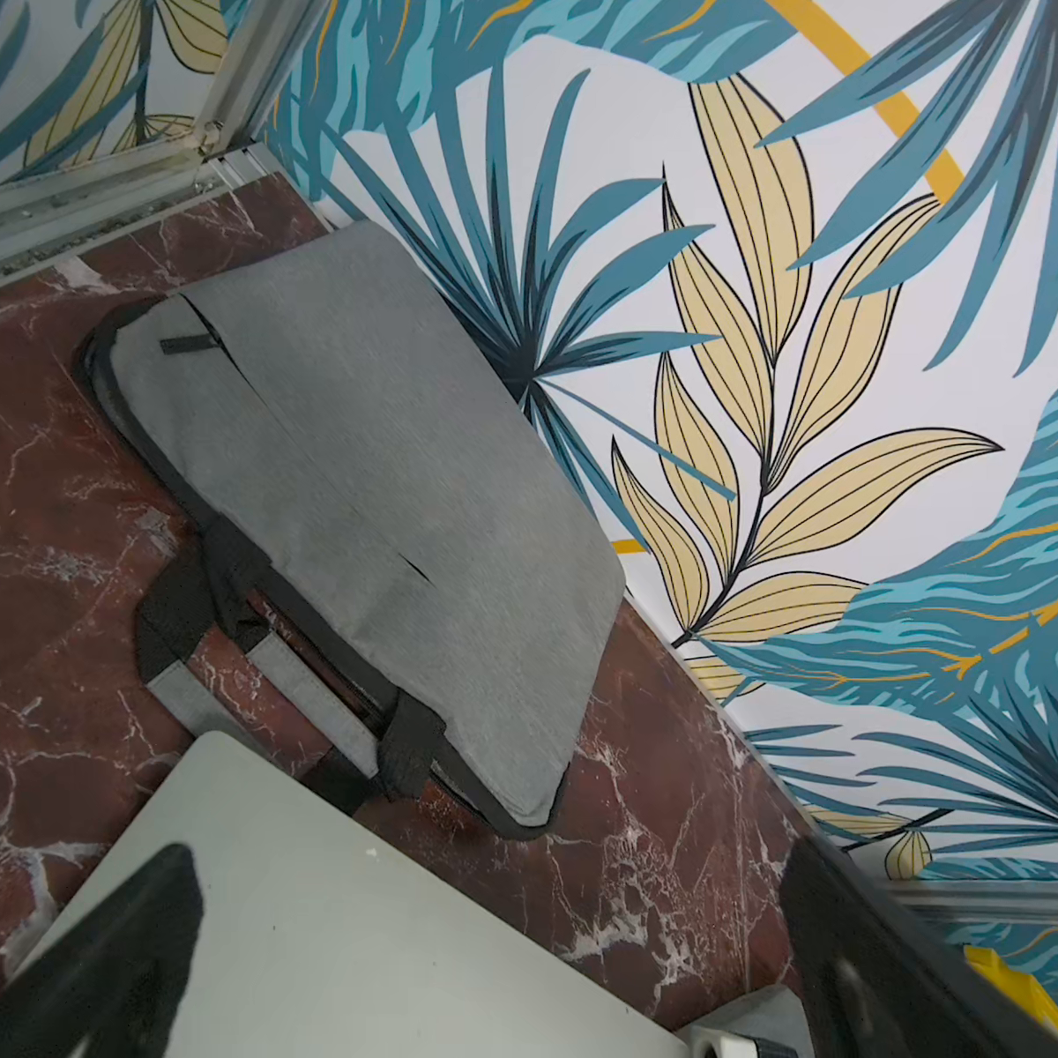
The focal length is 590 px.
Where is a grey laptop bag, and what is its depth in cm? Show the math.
Pixel: (301, 391)
Opposite edges: (165, 298), (530, 836)
Apparent size = √((530 - 165)² + (836 - 298)²) = 650 px
Actual size ≈ 38.8 cm
Depth = focal length × actual size / apparent size = 590 × 38.8 / 650 = 35.2 cm
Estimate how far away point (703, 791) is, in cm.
62.5
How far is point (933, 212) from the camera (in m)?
0.401
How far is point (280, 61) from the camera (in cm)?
46.4
